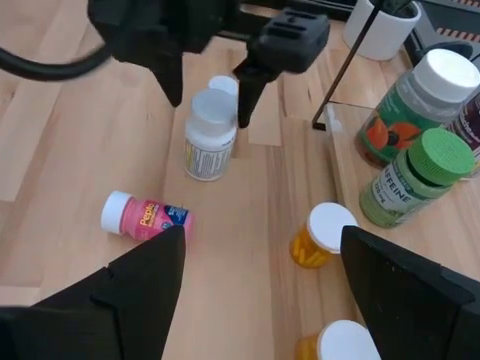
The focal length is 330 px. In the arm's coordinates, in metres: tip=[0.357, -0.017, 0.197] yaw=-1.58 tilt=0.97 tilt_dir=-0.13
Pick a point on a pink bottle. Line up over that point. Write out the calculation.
Pink bottle: at (137, 218)
Spot straight below the gripper: (207, 337)
Gap right in the picture ≈ -0.070 m
Gap up in the picture ≈ 0.086 m
Picture right, in the arm's axes = (cos(yaw), sin(yaw)) = (cos(-1.58), sin(-1.58)) = (-0.009, -1.000)
Picture up, in the arm's axes = (-sin(yaw), cos(yaw)) = (1.000, -0.009)
Move = gap right * picture right + gap up * picture up = -0.070 * (-0.009, -1.000) + 0.086 * (1.000, -0.009) = (0.087, 0.069) m
New position = tip + move = (0.357, -0.017) + (0.087, 0.069) = (0.444, 0.052) m
Length of the move = sqrt(0.087^2 + 0.069^2) = 0.111 m
Lined up already (within 0.02 m)? 0.111 >= 0.02, so no
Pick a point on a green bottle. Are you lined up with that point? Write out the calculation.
Green bottle: at (429, 166)
Spot straight below the gripper: (207, 337)
Gap right in the picture ≈ 0.149 m
Gap up in the picture ≈ 0.100 m
Picture right, in the arm's axes = (cos(yaw), sin(yaw)) = (cos(-1.58), sin(-1.58)) = (-0.009, -1.000)
Picture up, in the arm's axes = (-sin(yaw), cos(yaw)) = (1.000, -0.009)
Move = gap right * picture right + gap up * picture up = 0.149 * (-0.009, -1.000) + 0.100 * (1.000, -0.009) = (0.099, -0.150) m
New position = tip + move = (0.357, -0.017) + (0.099, -0.150) = (0.456, -0.167) m
Length of the move = sqrt(0.099^2 + (-0.150)^2) = 0.180 m
Lined up (within 0.02 m)? 0.180 >= 0.02, so no
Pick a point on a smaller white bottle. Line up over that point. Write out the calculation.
Smaller white bottle: at (211, 124)
Spot straight below the gripper: (207, 337)
Gap right in the picture ≈ -0.014 m
Gap up in the picture ≈ 0.156 m
Picture right, in the arm's axes = (cos(yaw), sin(yaw)) = (cos(-1.58), sin(-1.58)) = (-0.009, -1.000)
Picture up, in the arm's axes = (-sin(yaw), cos(yaw)) = (1.000, -0.009)
Move = gap right * picture right + gap up * picture up = -0.014 * (-0.009, -1.000) + 0.156 * (1.000, -0.009) = (0.156, 0.013) m
New position = tip + move = (0.357, -0.017) + (0.156, 0.013) = (0.513, -0.004) m
Length of the move = sqrt(0.156^2 + 0.013^2) = 0.157 m
Lined up already (within 0.02 m)? 0.157 >= 0.02, so no
